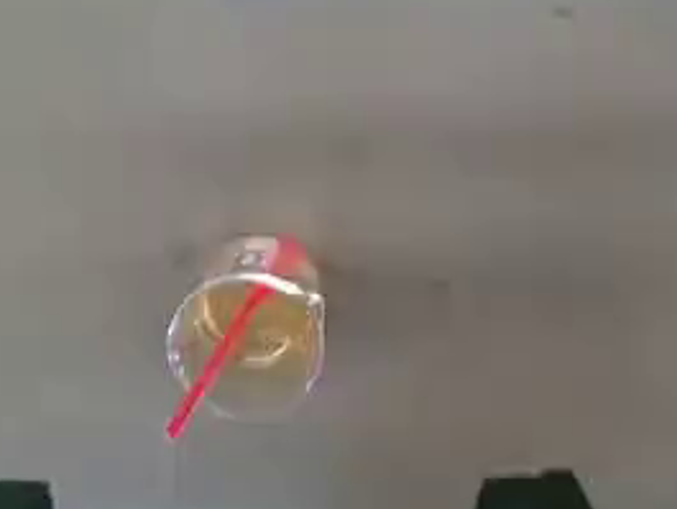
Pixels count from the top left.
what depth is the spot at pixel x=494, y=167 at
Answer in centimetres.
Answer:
56.0
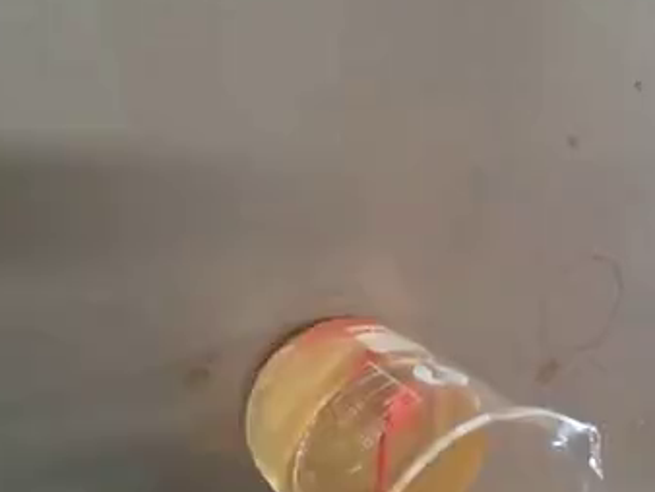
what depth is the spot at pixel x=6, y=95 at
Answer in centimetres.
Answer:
21.1
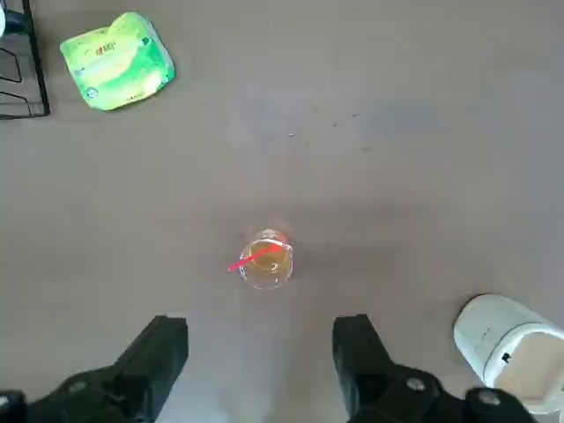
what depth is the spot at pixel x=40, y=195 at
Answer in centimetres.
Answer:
58.6
